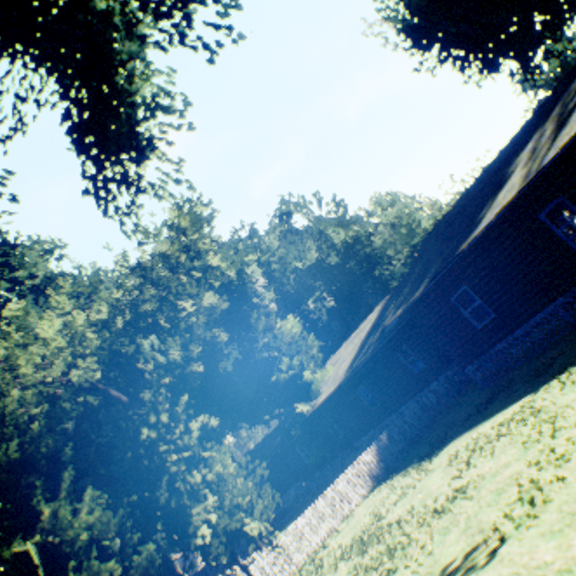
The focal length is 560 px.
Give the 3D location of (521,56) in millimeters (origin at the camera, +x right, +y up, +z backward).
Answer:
(13533, 13418, -32784)

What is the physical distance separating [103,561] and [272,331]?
18.0 meters

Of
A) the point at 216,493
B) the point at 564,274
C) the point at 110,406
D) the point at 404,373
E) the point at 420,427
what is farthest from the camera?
the point at 110,406

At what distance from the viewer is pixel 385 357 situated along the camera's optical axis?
104 feet

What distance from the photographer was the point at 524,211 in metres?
18.7

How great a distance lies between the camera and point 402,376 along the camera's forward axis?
31.4 meters

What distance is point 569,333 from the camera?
62.5 feet

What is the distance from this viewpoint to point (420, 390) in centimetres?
3092

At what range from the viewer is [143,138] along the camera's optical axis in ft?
59.2

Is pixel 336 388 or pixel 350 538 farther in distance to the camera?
pixel 336 388

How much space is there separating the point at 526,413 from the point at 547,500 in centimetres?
595

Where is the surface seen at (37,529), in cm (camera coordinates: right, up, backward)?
(-1292, -1249, -2831)

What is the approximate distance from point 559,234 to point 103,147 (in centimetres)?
1513

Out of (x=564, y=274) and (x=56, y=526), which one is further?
(x=56, y=526)

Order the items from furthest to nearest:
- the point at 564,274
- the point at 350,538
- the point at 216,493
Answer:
1. the point at 564,274
2. the point at 350,538
3. the point at 216,493

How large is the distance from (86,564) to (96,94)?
21842 mm

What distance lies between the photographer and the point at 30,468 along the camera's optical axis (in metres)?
30.6

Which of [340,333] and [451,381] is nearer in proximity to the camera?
[451,381]

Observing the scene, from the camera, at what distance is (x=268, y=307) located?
41342 millimetres

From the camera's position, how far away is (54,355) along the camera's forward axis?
31940mm

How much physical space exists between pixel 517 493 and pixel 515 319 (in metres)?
12.0

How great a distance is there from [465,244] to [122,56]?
1326cm

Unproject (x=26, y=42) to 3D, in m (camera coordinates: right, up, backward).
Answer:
(-8.46, 7.90, -17.97)
